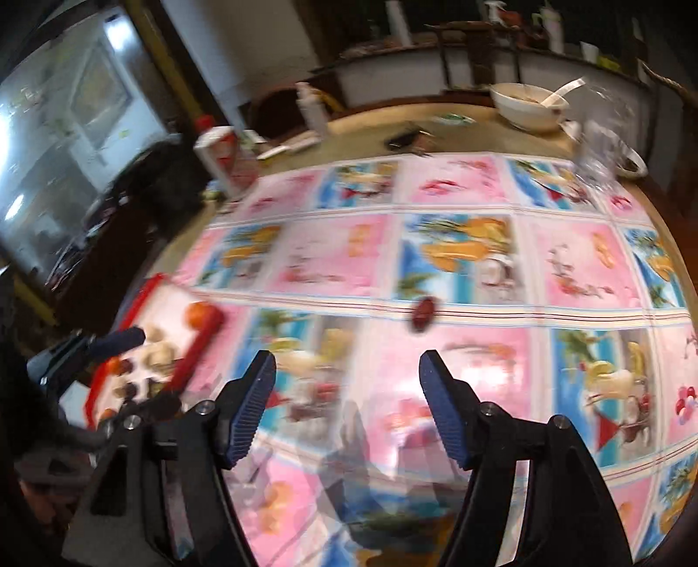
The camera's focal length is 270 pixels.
Operator: Which is further off, the surface at x=135, y=333 or the surface at x=145, y=122?
A) the surface at x=145, y=122 B) the surface at x=135, y=333
Robot: A)
Operator: For the log: distance between the surface at x=135, y=333 and the surface at x=377, y=379?
A) 8.0 inches B) 4.2 inches
Robot: A)
Operator: what depth is the surface at x=377, y=379 at
A) 8.2 inches B) 4.0 inches
Robot: A)
Operator: Distance of the surface at x=426, y=287 from the lens?
A) 9.7 inches B) 5.9 inches
Robot: A)
